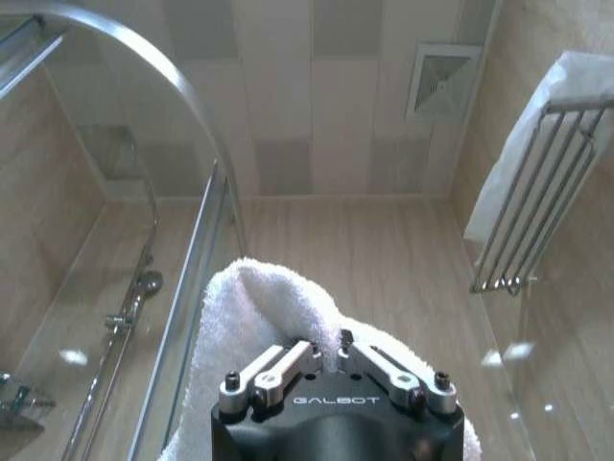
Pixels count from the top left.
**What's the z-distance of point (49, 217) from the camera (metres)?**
1.35 meters

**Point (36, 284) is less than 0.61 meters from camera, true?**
nope

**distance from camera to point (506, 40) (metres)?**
1.16 meters

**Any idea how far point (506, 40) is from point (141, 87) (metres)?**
1.50 meters

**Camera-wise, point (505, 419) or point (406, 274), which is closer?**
point (505, 419)

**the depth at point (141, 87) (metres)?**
1.36 meters

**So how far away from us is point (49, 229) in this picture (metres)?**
1.35 meters

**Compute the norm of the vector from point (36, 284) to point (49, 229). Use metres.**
0.19 meters

